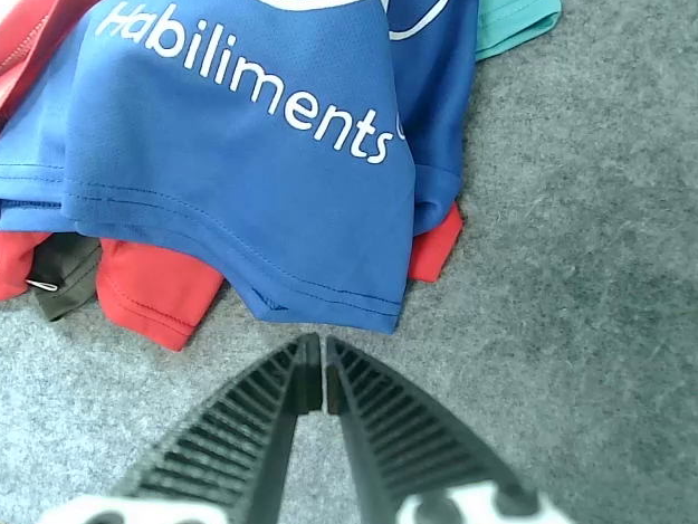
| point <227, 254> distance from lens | 0.230 metres. |
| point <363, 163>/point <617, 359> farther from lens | Point <617, 359>. |
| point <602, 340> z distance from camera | 0.256 metres. |
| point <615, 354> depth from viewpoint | 0.254 metres. |
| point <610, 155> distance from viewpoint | 0.266 metres. |
